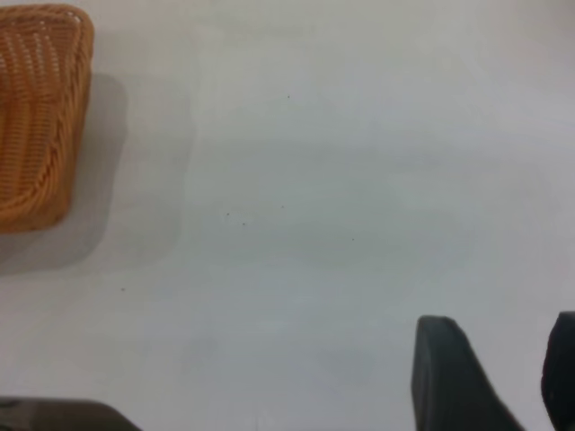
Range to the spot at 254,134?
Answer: Looks like 494 millimeters.
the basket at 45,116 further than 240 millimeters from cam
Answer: Yes
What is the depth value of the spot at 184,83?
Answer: Estimated at 520 millimeters.
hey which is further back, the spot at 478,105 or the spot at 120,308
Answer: It would be the spot at 478,105.
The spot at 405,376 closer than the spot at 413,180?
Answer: Yes
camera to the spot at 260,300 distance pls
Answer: Looks like 425 millimeters.
